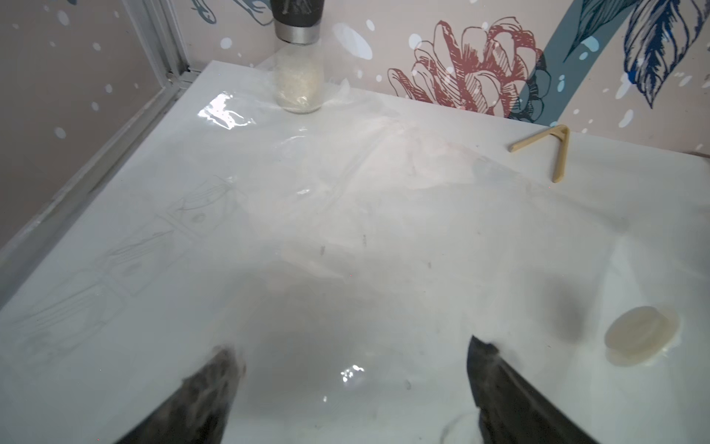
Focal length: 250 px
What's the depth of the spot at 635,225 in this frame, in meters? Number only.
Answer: 0.303
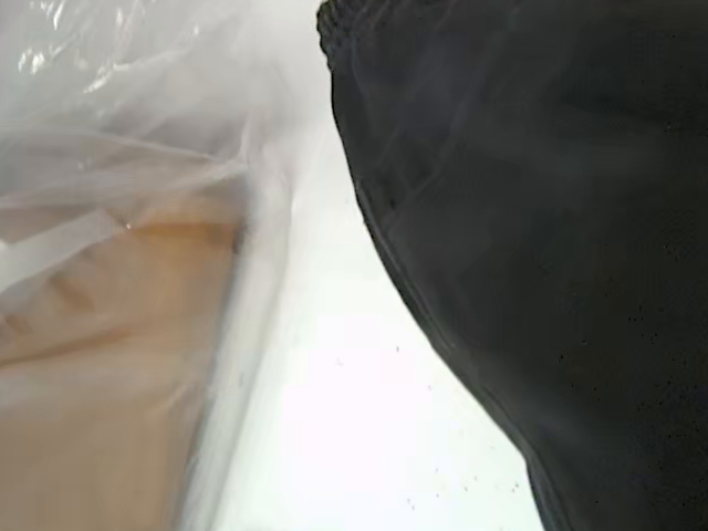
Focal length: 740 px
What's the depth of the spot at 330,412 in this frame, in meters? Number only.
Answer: 0.381
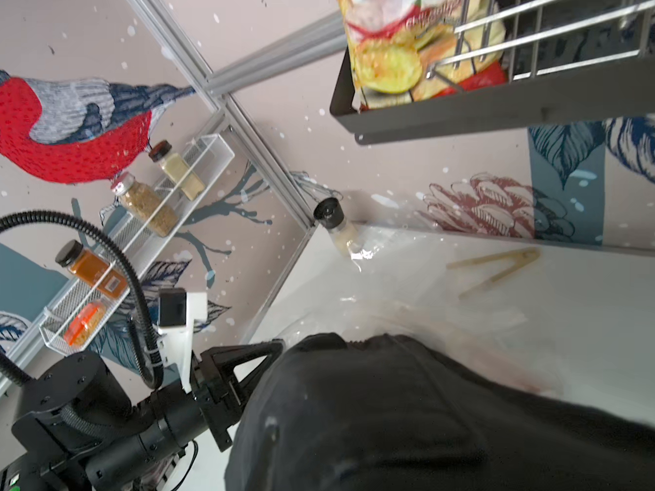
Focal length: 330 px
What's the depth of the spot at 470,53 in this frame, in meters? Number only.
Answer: 0.311
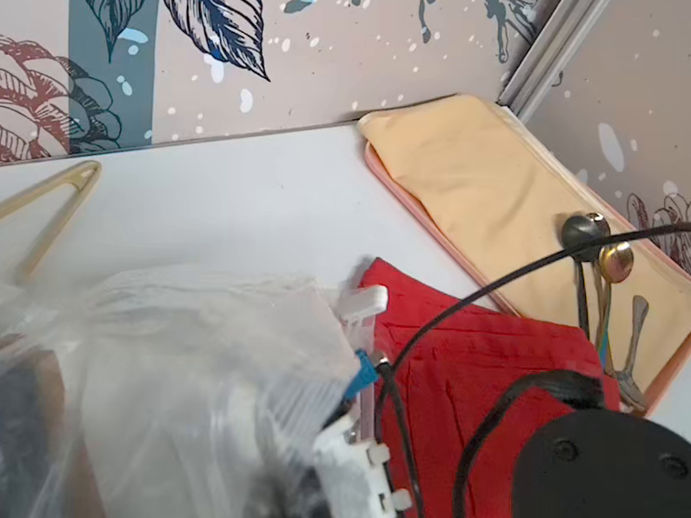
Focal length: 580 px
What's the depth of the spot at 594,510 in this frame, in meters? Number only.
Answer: 0.177
